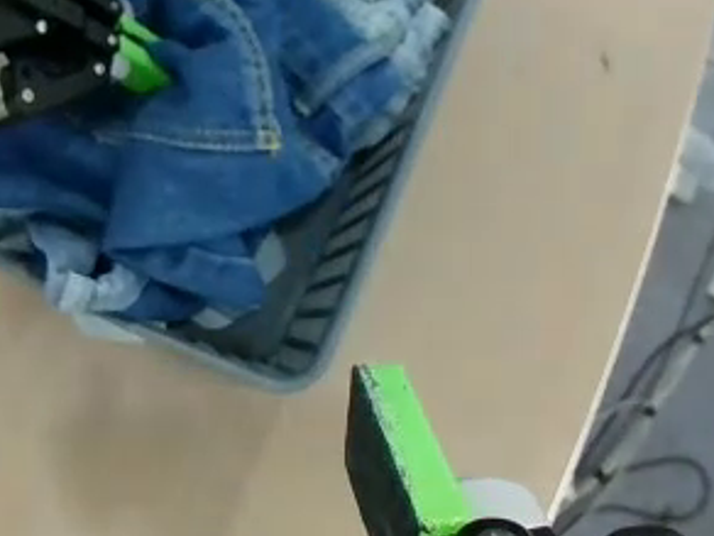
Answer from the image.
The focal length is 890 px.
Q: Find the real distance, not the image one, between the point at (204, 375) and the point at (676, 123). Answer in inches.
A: Close to 14.2 in.
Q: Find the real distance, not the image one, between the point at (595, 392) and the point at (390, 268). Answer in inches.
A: Close to 6.2 in.
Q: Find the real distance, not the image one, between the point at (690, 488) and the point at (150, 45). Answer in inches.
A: Close to 57.5 in.
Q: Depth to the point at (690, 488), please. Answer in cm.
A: Estimated at 154.5 cm.
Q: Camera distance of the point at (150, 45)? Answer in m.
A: 0.378 m or so.
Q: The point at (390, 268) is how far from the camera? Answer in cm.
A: Somewhere near 54.2 cm.
